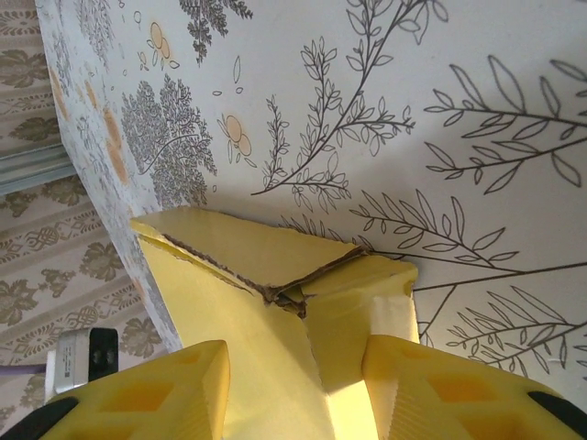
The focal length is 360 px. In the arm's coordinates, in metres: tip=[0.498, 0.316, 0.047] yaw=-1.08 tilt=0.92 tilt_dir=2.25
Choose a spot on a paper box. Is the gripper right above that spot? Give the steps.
Paper box: at (296, 302)
Where the gripper would land: (300, 356)
Error right in the image ≈ -0.001 m
Error up in the image ≈ 0.020 m
Image right, in the arm's axes = (cos(yaw), sin(yaw)) = (cos(-1.08), sin(-1.08)) = (0.471, -0.882)
Image up, in the arm's axes = (-sin(yaw), cos(yaw)) = (0.882, 0.471)
Move = error right × image right + error up × image up = -0.001 × (0.471, -0.882) + 0.020 × (0.882, 0.471) = (0.017, 0.010) m
New position = tip + move = (0.498, 0.316) + (0.017, 0.010) = (0.515, 0.326) m
Distance to move = √(0.017² + 0.010²) = 0.01972 m
Lined up (within 0.02 m)? 0.01972 < 0.02, so yes
